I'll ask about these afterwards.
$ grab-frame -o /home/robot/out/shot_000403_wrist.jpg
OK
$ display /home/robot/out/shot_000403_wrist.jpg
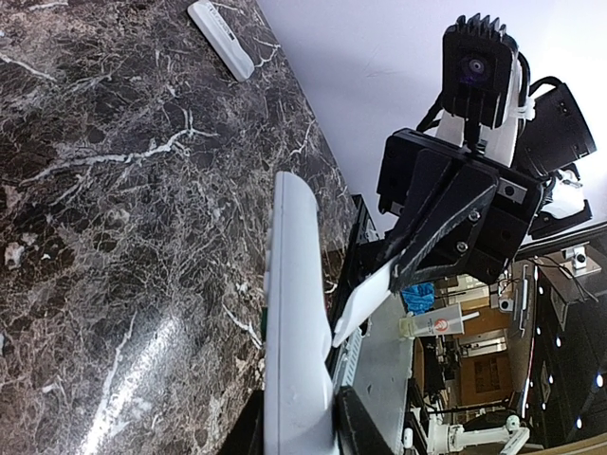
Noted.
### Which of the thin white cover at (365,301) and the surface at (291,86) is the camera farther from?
The surface at (291,86)

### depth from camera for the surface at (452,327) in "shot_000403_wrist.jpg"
79.1 cm

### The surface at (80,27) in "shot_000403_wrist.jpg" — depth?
20.1 cm

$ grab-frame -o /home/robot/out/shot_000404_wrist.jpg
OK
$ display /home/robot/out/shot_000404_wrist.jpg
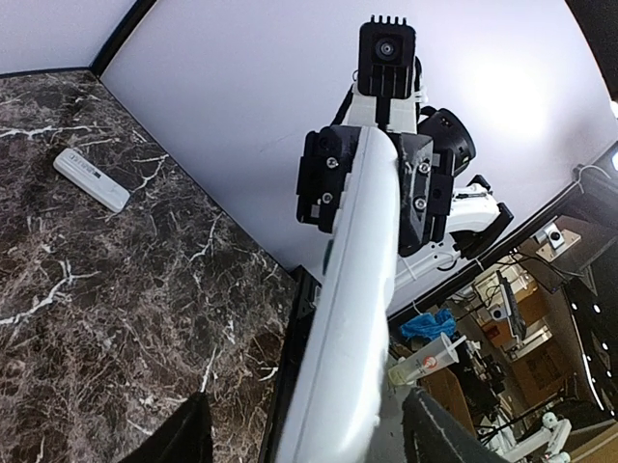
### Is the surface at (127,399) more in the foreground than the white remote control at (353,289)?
No

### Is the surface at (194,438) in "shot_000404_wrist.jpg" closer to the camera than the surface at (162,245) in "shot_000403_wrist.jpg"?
Yes

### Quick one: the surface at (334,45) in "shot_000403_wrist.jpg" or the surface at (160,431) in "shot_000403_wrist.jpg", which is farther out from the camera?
The surface at (334,45) in "shot_000403_wrist.jpg"

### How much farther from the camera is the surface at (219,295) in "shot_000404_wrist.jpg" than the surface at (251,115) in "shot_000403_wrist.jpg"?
10.0 cm

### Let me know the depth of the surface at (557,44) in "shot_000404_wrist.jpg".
51.2 cm

